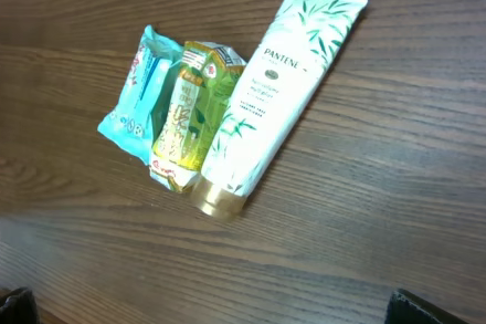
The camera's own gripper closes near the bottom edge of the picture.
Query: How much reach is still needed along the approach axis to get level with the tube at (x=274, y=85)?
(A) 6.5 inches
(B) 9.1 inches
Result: B
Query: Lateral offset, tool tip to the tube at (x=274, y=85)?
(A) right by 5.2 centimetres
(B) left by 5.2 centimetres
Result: A
